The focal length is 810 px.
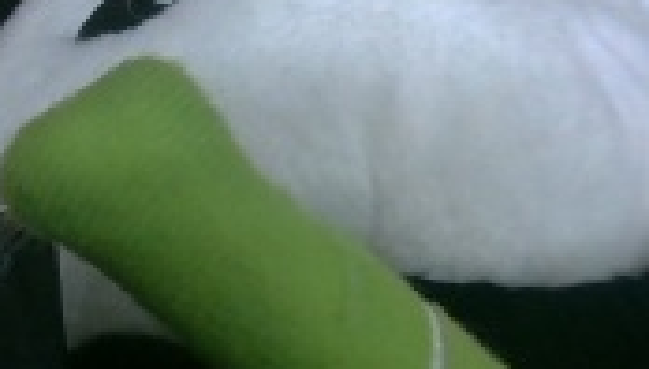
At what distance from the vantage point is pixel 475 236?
0.12 meters

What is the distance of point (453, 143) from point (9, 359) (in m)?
0.07

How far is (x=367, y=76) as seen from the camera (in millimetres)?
121

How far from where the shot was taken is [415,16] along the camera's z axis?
123 mm

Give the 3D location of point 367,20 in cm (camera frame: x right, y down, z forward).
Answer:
(0.6, -2.4, 12.3)

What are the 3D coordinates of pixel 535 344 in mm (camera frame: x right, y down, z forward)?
(27, 21, 105)

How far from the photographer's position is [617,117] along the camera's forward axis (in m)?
0.13

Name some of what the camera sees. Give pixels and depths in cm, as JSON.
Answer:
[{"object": "toy panda", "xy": [337, 117], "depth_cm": 12.2}, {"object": "bamboo", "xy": [262, 266], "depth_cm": 7.7}]

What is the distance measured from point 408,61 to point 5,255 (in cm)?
6.4

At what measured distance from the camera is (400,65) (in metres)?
0.12

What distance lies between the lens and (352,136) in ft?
0.40

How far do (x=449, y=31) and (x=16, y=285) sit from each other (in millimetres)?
72

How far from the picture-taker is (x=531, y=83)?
12.3 centimetres

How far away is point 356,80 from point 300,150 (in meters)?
0.01

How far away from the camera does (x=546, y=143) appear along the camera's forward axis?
12.3 centimetres
